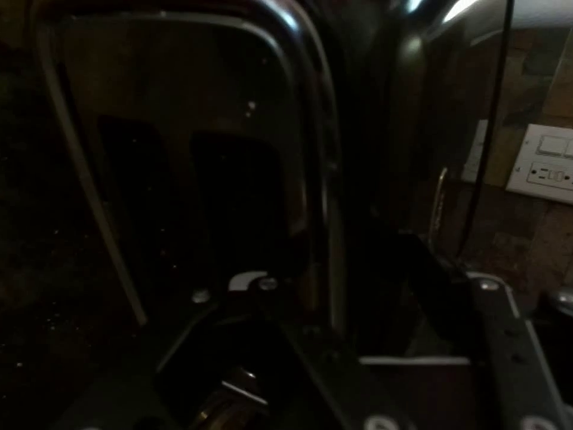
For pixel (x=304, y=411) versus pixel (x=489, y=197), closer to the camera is pixel (x=304, y=411).
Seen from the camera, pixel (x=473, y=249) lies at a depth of 65.3 centimetres.
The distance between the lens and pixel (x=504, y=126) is 68.5 centimetres.
